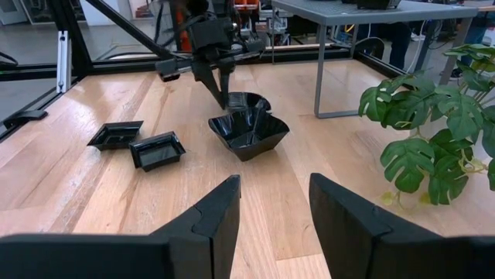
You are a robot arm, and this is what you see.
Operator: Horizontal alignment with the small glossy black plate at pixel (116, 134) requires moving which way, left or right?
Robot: left
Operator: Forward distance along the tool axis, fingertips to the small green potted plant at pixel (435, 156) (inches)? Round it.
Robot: 5 inches
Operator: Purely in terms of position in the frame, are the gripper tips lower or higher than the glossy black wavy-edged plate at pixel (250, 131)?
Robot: lower
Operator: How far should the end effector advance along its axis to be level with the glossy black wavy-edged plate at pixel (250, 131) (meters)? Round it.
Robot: 0.25 meters
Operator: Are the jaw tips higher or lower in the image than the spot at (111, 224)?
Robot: higher
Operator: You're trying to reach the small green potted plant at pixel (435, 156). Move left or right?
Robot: right
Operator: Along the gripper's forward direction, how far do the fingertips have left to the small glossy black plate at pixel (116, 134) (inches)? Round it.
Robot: 10 inches
